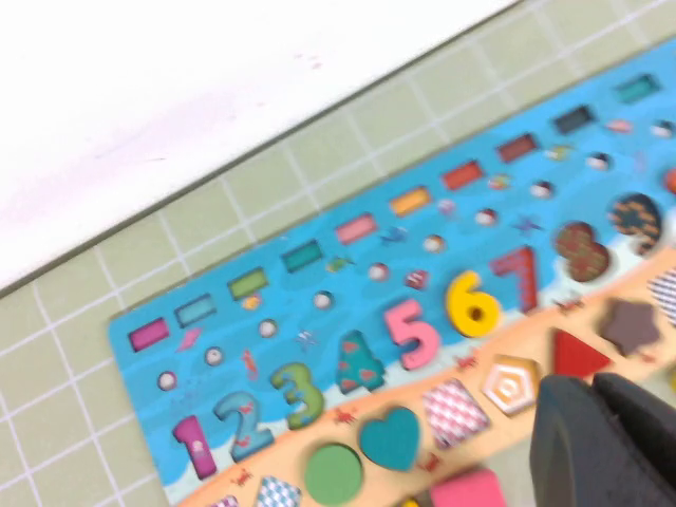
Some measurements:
measured depth of the spot at pixel (464, 380): 15.0 in
measured depth of the spot at pixel (446, 181): 16.2 in
measured depth of the spot at pixel (146, 129): 14.8 in
measured depth of the spot at pixel (505, 268): 15.5 in
measured depth of the spot at pixel (284, 24): 14.0 in
measured depth of the spot at pixel (506, 273): 15.5 in
